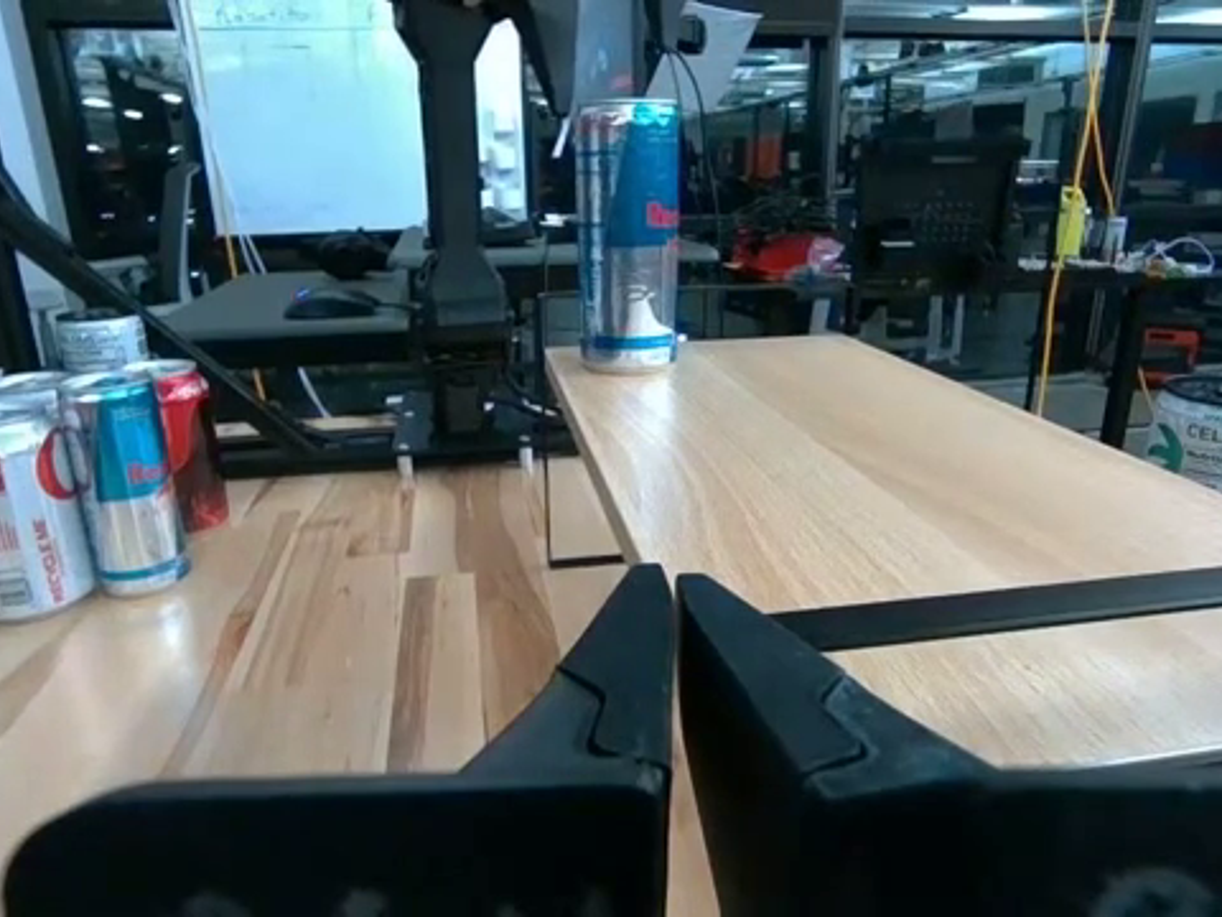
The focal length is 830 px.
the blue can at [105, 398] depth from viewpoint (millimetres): 494
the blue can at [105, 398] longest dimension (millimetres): 140
